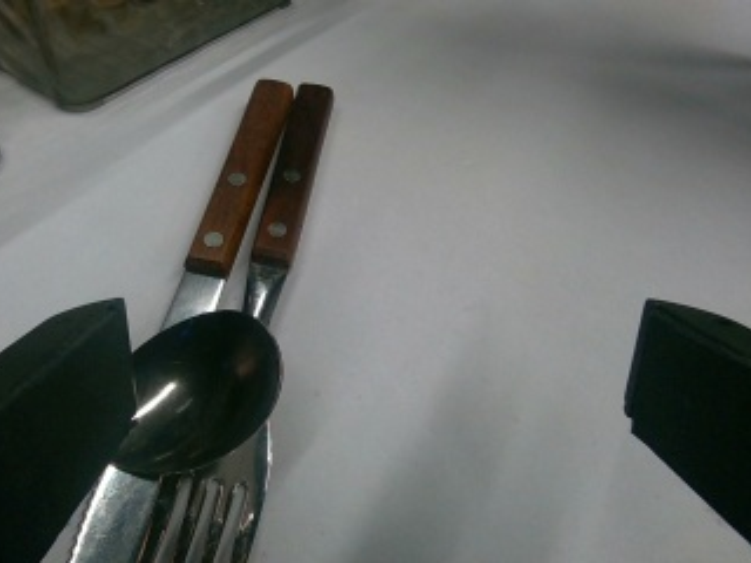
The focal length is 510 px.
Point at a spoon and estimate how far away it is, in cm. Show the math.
Location: (207, 367)
Endpoints: (190, 466), (217, 312)
Size in pixels = sqrt((217 - 190)**2 + (466 - 312)**2) = 156 px
Physical size ~ 3.7 cm
Depth = focal length * physical size / size in pixels = 510 * 3.7 / 156 = 12.1 cm
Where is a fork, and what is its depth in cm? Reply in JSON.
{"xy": [207, 517], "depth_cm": 11.2}
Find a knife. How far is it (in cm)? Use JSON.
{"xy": [123, 496], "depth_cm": 11.3}
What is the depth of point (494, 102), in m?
0.249
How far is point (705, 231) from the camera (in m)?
0.210
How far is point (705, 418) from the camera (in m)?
0.069
